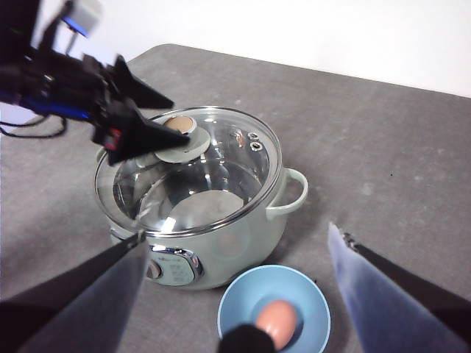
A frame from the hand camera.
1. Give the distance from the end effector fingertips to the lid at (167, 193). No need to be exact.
~41 cm
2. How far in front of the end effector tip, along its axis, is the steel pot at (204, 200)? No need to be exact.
~38 cm
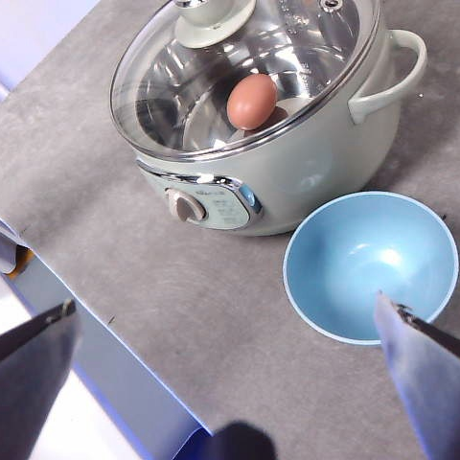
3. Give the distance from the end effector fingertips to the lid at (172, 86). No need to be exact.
~37 cm
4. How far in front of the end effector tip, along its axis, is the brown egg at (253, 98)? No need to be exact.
~30 cm
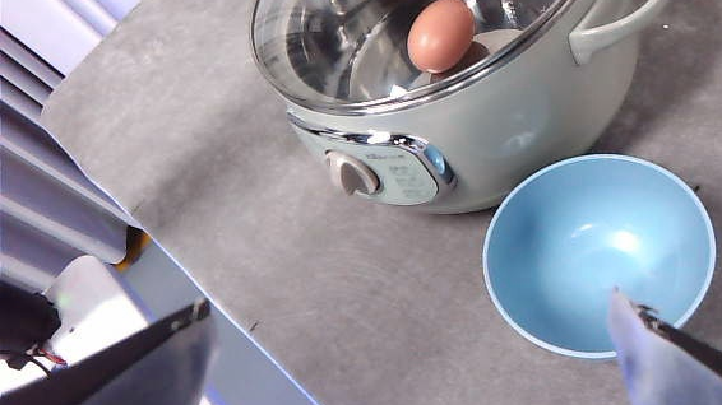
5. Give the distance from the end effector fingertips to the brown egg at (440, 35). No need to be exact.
~30 cm
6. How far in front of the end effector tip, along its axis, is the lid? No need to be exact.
~36 cm
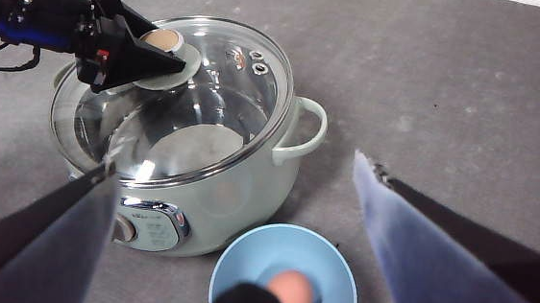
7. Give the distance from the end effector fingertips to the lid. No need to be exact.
~42 cm
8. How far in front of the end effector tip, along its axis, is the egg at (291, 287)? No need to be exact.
~17 cm
